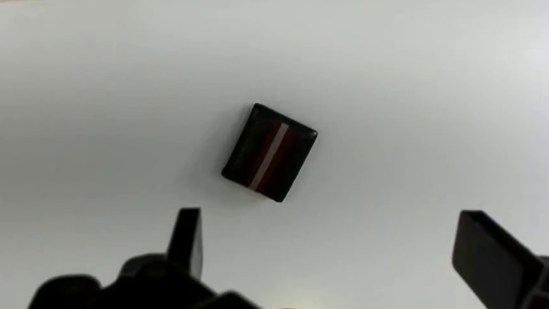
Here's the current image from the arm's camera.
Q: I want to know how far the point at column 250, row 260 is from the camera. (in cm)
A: approx. 66.0 centimeters
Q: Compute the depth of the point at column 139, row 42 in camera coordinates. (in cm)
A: approx. 56.6 centimeters
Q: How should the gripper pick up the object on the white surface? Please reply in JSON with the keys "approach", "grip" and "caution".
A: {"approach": "come down from above with the fingers lined up with two opposite sides", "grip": "close gently on those sides", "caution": "its surface looks glossy, so check that it isn't slipping before lifting"}
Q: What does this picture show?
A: A small, dark, rectangular object with a pale stripe and reddish bands lies on a plain white surface, with black gripper parts visible along the lower edge.
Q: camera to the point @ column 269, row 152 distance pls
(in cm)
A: approx. 59.6 centimeters
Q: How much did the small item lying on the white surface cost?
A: I can't tell its price from a photo.
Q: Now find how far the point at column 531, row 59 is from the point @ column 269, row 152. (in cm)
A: approx. 35.3 centimeters
